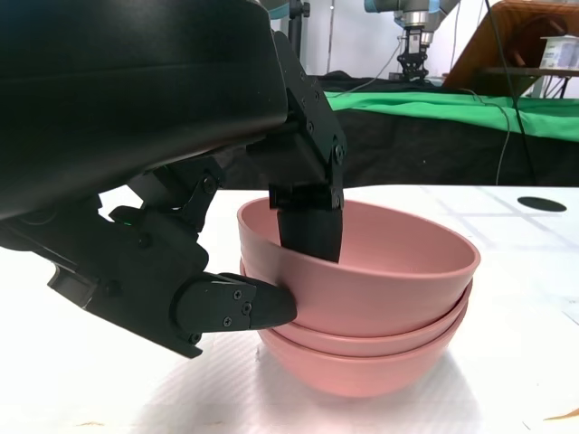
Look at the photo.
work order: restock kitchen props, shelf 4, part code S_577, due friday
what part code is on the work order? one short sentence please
the part code is S_577.

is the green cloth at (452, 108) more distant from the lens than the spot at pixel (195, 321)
Yes

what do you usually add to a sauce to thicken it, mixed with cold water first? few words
cornstarch

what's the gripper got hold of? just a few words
a stack of pink bowls

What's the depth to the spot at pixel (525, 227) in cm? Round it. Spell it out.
Forty-three centimetres

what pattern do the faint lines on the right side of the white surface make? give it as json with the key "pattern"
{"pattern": "grid"}

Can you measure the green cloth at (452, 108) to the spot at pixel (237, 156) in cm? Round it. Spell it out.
Forty-six centimetres

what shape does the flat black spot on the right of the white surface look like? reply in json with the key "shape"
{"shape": "oval"}

